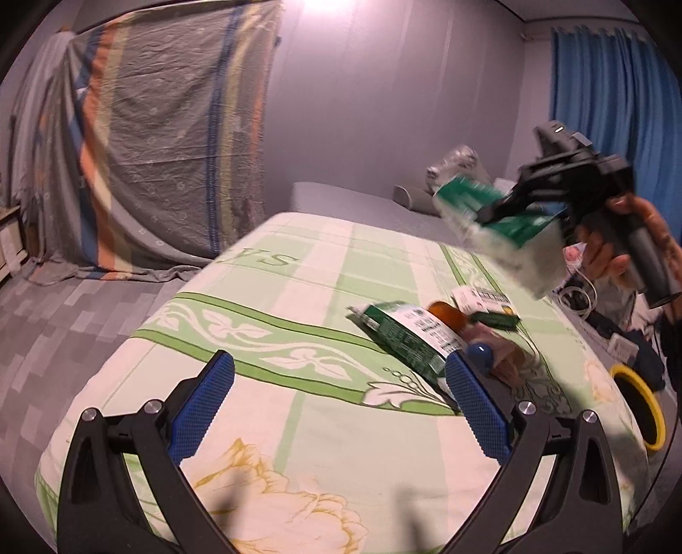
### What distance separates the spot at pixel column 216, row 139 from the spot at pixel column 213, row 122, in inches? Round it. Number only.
4

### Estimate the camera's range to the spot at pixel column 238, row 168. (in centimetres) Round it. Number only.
118

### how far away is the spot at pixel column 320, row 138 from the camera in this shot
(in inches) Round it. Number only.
66

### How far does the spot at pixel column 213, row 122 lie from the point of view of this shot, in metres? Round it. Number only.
1.01

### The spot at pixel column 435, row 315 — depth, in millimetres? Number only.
310

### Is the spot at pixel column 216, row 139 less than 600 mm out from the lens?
No.

